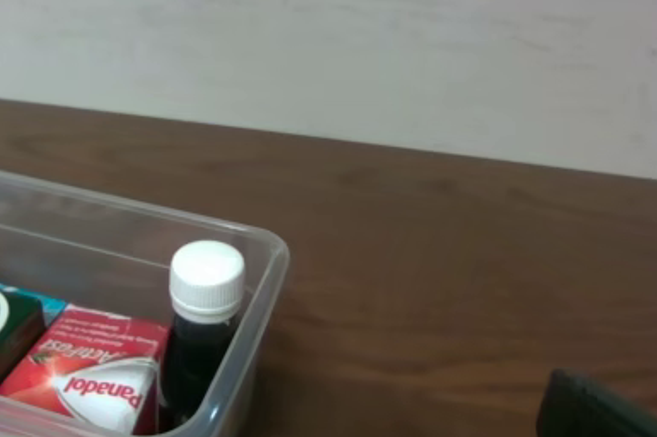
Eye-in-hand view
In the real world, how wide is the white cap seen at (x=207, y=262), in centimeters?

2.7 cm

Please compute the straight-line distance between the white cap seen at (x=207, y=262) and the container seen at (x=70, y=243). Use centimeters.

12.7 cm

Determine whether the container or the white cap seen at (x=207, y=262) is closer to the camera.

The white cap

